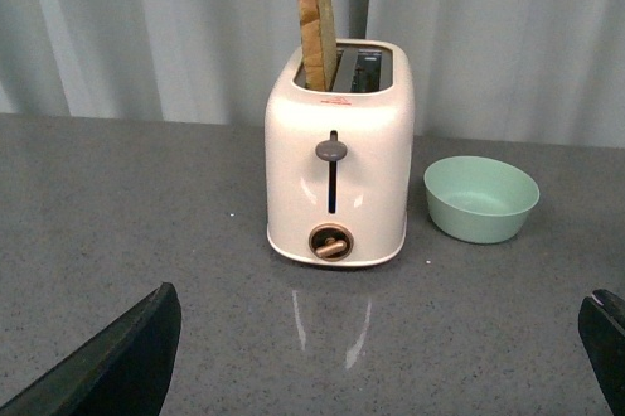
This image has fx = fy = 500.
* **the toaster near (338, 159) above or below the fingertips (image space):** above
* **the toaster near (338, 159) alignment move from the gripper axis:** left: 0.003 meters, down: 0.095 meters
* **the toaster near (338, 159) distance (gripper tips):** 0.284 meters
